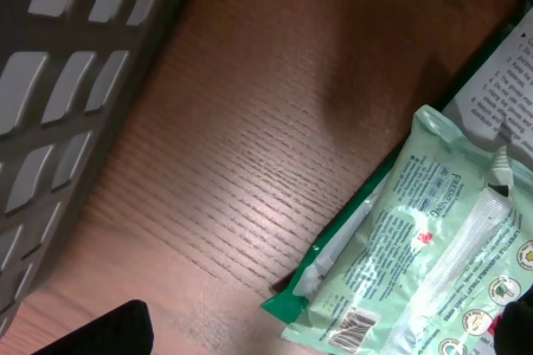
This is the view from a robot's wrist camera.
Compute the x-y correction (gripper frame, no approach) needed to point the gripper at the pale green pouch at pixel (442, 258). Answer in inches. The gripper should go 2.1in to the right and 1.1in down.
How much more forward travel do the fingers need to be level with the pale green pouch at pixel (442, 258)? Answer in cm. 6.5cm along the approach axis.
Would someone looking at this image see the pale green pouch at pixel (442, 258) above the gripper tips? Yes.
